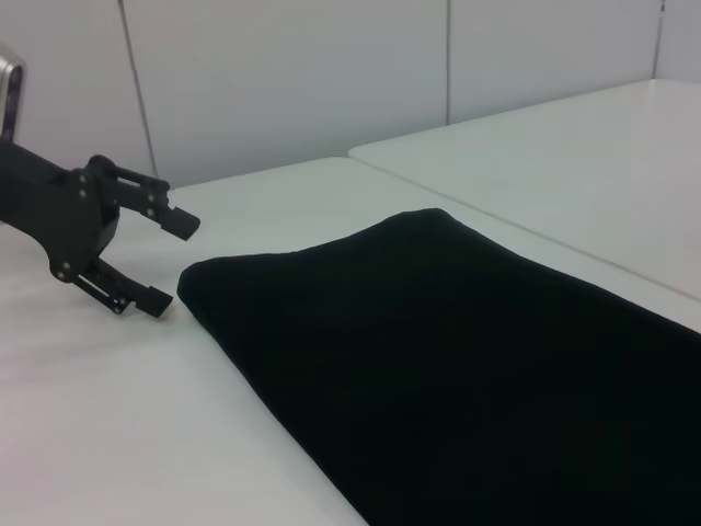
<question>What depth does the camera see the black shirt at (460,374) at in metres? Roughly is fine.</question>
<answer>0.37 m</answer>
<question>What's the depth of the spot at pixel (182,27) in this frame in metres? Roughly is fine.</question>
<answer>0.73 m</answer>
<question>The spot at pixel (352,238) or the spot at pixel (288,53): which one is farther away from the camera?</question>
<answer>the spot at pixel (288,53)</answer>
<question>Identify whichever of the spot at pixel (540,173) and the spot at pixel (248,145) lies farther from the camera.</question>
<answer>the spot at pixel (248,145)</answer>
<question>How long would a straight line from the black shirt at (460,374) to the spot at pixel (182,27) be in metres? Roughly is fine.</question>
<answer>0.54 m</answer>
